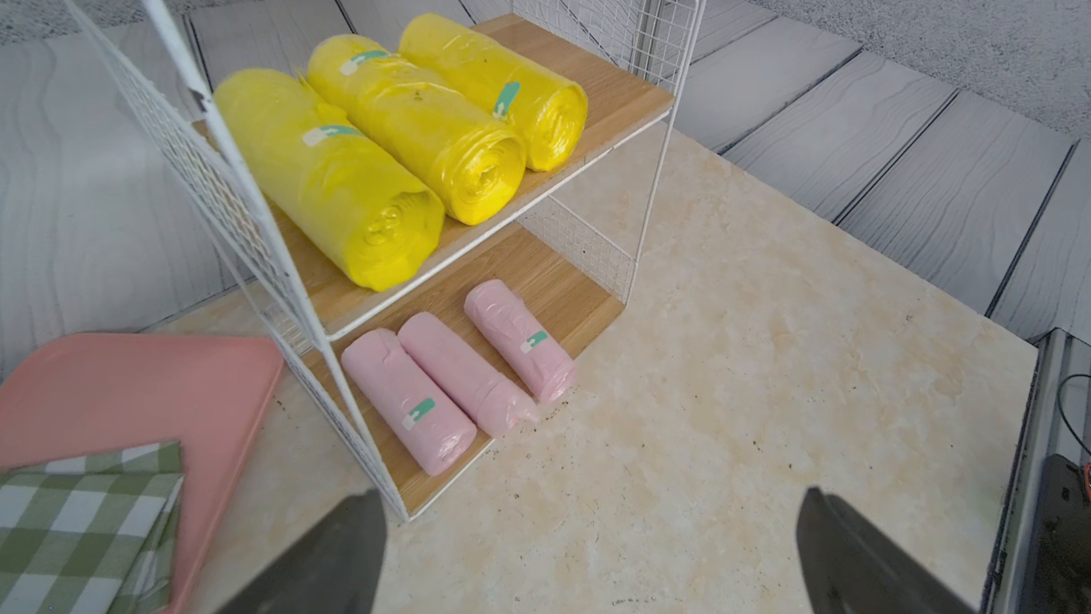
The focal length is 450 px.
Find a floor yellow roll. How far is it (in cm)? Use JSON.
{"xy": [357, 202], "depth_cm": 19.2}
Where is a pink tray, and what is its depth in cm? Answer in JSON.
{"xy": [100, 391], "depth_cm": 40.1}
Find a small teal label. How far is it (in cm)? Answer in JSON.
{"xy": [510, 86], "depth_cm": 26.1}
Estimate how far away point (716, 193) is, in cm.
70.0
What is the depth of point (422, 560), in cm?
35.5
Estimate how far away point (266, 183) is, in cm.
21.5
